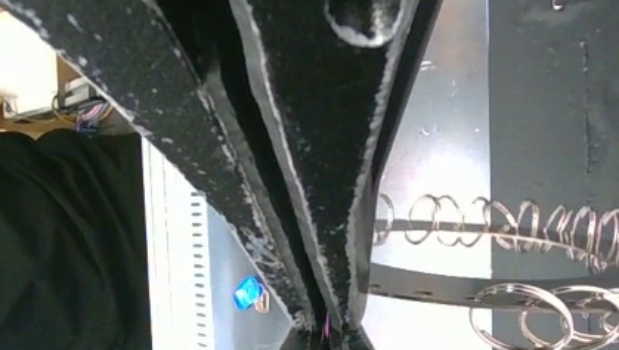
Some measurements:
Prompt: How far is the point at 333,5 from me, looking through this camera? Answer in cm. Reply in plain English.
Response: The estimated depth of the point at 333,5 from the camera is 6.6 cm.

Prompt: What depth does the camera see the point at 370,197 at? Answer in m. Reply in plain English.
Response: From the viewpoint of this photo, the point at 370,197 is 0.108 m away.

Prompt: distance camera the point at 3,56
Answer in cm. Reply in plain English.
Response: The estimated depth of the point at 3,56 from the camera is 86.4 cm.

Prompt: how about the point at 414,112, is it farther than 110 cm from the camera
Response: No

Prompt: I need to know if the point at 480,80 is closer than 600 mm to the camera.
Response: Yes

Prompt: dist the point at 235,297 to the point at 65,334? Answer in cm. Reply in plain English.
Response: The estimated distance from the point at 65,334 to the point at 235,297 is 42.9 cm.

